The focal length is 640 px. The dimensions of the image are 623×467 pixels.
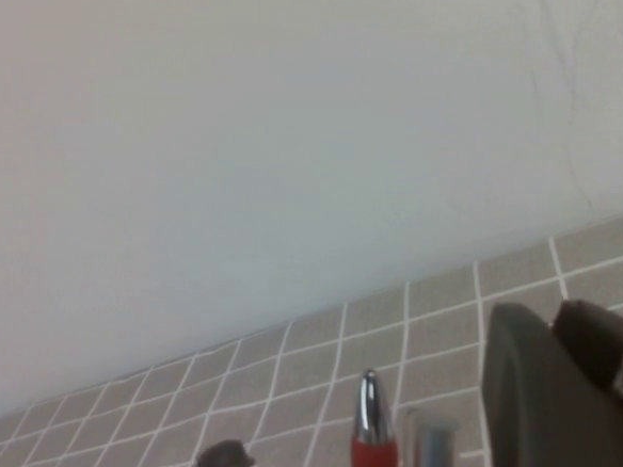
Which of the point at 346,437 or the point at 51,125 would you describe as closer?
the point at 346,437

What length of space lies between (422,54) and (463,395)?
198 millimetres

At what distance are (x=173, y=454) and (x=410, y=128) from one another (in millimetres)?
267

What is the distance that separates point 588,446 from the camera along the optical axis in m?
0.08

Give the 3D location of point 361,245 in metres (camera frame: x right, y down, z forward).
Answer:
(0.036, 0.009, 0.467)

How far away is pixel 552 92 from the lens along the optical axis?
0.39 metres

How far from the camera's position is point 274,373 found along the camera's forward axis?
453 millimetres

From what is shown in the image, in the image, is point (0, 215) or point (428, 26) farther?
point (0, 215)

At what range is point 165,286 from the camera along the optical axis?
1.709 feet

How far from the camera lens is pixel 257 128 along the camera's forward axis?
0.43m

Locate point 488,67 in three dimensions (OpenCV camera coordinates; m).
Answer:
(0.104, -0.098, 0.385)

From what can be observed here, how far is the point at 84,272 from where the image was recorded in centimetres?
53.0

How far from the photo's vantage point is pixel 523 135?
1.326 ft

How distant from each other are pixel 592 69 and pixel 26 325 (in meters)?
0.49

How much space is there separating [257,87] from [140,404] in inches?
10.68

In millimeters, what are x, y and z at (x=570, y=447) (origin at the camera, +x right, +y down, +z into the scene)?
(30, 25, 76)

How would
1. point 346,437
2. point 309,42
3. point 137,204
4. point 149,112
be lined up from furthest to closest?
point 137,204 → point 149,112 → point 309,42 → point 346,437

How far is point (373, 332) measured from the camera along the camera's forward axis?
0.44 meters

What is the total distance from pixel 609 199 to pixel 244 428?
0.903ft

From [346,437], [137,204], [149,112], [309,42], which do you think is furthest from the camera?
[137,204]

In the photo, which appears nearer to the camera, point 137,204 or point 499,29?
point 499,29

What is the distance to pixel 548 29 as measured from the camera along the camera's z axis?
36.8cm

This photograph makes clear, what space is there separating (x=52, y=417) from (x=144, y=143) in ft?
0.93
